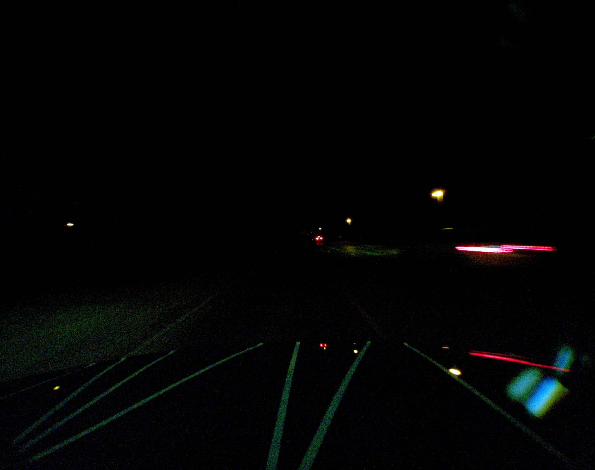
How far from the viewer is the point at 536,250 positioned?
4.79 metres

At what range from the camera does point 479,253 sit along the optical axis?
18.7 feet

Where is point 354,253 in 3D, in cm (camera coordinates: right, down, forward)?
(491, 139, 1848)

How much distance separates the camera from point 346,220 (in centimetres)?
4972

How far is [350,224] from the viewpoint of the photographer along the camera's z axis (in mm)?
40741

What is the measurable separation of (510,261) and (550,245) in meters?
0.88

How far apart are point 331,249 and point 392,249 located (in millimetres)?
6579

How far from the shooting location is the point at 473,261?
589 centimetres

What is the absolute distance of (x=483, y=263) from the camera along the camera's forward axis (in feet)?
18.3

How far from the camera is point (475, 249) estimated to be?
19.4ft

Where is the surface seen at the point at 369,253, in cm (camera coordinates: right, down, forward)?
(605, 135, 1791)

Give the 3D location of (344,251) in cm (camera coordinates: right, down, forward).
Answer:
(457, 140, 2078)

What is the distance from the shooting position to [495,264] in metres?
5.23

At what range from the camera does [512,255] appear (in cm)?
494

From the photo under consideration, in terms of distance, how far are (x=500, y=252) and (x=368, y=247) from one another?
18332 millimetres
